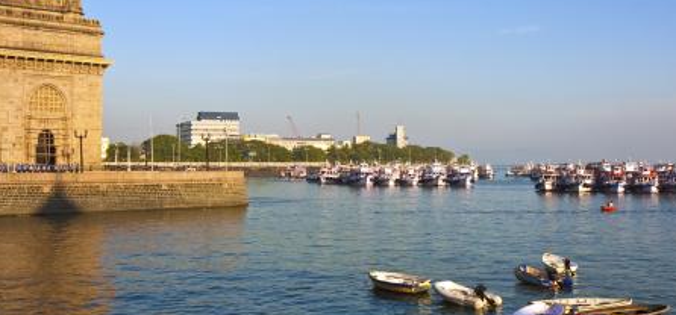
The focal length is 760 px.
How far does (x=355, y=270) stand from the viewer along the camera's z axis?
4787 centimetres

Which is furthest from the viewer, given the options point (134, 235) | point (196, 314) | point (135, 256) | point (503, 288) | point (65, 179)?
point (65, 179)

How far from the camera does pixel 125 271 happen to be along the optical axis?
149 feet

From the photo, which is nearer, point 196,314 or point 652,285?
point 196,314

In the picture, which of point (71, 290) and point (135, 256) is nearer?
point (71, 290)

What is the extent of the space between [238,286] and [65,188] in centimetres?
4133

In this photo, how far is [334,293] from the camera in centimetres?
4040

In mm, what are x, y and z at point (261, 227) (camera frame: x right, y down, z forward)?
(-7374, 6778, 72598)

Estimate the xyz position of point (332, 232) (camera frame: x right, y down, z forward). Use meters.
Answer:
(-0.51, 6.95, 70.29)

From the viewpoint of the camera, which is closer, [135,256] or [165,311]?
[165,311]

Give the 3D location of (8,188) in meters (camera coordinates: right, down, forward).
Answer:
(-32.06, 3.03, 72.30)

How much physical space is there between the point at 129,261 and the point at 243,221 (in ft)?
93.8

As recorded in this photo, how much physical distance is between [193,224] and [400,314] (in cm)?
3921

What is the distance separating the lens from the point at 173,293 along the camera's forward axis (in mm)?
39474

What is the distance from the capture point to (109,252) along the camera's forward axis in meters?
52.6

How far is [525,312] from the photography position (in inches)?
1275

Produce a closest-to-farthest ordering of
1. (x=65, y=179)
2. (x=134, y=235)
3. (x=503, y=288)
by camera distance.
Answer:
(x=503, y=288), (x=134, y=235), (x=65, y=179)

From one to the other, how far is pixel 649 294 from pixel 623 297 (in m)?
1.89

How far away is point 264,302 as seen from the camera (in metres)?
37.7

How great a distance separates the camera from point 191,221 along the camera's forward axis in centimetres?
7421

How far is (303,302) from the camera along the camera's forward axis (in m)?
37.8

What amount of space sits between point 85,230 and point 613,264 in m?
42.0

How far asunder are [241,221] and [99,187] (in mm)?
15676
